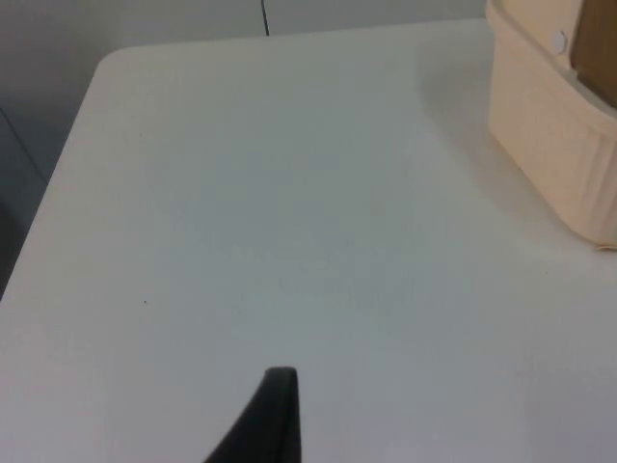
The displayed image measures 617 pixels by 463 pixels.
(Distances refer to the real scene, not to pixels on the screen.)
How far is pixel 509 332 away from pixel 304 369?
0.497 feet

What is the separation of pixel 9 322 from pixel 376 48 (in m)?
0.494

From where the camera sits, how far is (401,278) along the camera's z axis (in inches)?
18.66

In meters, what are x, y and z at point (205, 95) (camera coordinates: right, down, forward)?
(-0.122, -0.167, 0.677)

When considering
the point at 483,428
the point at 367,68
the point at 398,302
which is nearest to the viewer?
the point at 483,428

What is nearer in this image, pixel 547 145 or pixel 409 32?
pixel 547 145

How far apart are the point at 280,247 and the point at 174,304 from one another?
0.100m

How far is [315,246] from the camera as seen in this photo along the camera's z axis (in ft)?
1.658

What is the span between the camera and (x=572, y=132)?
0.446 meters

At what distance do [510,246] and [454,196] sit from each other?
0.072 metres

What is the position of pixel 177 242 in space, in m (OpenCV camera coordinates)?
(-0.119, 0.000, 0.522)

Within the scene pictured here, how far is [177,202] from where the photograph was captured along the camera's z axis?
55.9 cm

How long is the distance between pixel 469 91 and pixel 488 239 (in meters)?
0.215

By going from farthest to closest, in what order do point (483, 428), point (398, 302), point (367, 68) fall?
1. point (367, 68)
2. point (398, 302)
3. point (483, 428)

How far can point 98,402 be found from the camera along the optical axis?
420mm

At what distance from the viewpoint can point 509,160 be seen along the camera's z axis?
1.831 feet

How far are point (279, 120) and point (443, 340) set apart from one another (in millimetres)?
314

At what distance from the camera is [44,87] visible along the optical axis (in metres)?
0.817

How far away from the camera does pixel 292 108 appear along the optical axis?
646 mm

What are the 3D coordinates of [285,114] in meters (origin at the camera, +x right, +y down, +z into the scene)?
(-0.029, -0.138, 0.639)

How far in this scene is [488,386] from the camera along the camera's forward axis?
0.404 meters

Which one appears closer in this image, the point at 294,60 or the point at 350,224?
the point at 350,224

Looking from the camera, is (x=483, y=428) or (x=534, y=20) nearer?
(x=483, y=428)
